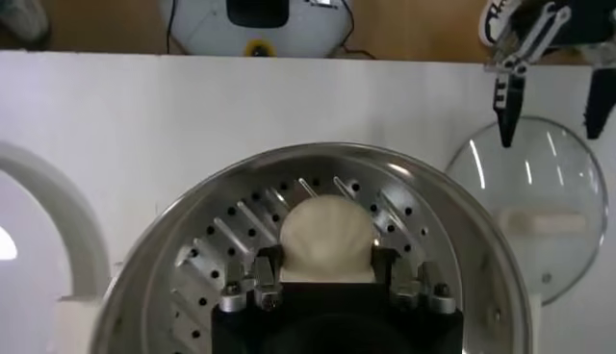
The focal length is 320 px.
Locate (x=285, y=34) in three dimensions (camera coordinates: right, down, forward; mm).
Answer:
(-75, -413, 899)

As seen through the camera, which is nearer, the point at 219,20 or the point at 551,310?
the point at 551,310

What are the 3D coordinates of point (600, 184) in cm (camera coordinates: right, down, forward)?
(44.6, 0.9, 48.3)

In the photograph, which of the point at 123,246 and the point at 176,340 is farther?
the point at 123,246

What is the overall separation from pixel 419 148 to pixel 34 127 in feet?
1.56

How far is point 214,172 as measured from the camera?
1.295 ft

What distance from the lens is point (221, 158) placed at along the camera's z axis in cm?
39.6

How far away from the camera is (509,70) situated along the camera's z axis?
25.9cm

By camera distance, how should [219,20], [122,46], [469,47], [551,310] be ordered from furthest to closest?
1. [469,47]
2. [122,46]
3. [219,20]
4. [551,310]

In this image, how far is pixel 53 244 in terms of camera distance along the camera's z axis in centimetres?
35.9

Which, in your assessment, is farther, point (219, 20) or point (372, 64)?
point (219, 20)

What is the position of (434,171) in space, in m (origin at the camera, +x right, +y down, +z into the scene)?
(0.083, -0.005, 0.213)

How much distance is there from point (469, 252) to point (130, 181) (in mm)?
376

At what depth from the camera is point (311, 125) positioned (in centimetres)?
41.2

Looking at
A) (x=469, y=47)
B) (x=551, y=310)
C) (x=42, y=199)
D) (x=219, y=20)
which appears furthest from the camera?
(x=469, y=47)

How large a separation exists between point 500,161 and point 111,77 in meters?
0.53

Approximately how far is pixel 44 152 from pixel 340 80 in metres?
0.36

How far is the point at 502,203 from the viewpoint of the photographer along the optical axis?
0.46 metres

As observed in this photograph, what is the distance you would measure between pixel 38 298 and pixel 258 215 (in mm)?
308

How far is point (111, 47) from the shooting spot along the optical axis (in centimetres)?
101.1

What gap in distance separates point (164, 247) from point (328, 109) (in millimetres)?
265

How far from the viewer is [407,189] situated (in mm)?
275

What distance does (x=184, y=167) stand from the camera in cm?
38.8
